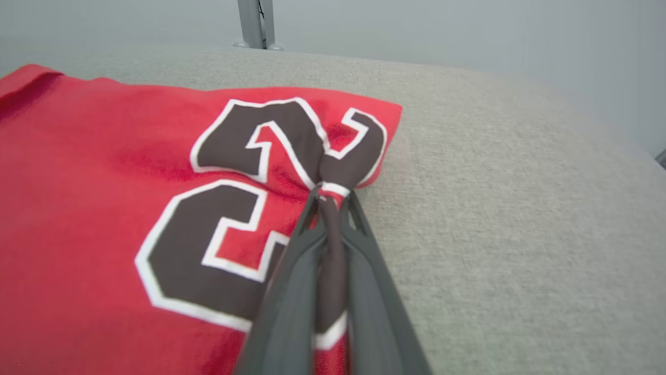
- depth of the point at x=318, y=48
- The z-distance from the camera to the point at x=318, y=48 is 20.6 in.
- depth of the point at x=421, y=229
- The z-distance from the camera to the point at x=421, y=229 is 5.2 in.
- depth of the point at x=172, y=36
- The z-distance from the camera to the point at x=172, y=36 is 20.4 in.
